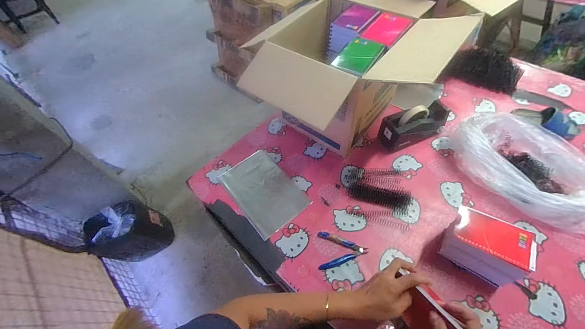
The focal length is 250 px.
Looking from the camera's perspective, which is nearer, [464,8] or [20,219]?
[464,8]

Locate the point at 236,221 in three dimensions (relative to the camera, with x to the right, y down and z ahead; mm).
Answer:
(-156, 159, 690)

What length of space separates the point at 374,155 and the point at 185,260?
1.392 m

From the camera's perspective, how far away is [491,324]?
0.520m

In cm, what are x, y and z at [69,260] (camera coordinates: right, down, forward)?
(-97.6, 41.9, 108.0)

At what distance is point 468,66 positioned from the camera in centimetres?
93.5

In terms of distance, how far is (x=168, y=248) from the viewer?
1614 millimetres

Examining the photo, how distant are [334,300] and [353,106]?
430mm

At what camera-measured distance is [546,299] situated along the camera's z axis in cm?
54.0

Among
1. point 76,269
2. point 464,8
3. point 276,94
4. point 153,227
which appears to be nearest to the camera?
point 276,94

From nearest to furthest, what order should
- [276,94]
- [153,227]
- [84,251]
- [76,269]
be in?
[276,94]
[76,269]
[84,251]
[153,227]

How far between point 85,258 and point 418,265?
1426 millimetres

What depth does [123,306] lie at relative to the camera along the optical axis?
3.843 ft

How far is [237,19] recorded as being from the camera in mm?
2185

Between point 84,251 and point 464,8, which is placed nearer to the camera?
point 464,8

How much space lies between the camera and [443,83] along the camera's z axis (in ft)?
3.100

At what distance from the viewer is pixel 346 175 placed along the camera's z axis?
743mm

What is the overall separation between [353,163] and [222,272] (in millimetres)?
1170

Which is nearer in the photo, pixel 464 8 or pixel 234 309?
pixel 234 309

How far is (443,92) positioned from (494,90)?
190mm

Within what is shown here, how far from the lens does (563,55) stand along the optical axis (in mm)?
1649

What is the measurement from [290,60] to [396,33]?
0.959 feet

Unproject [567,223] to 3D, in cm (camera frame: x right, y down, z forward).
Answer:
(67.4, 14.5, 60.4)
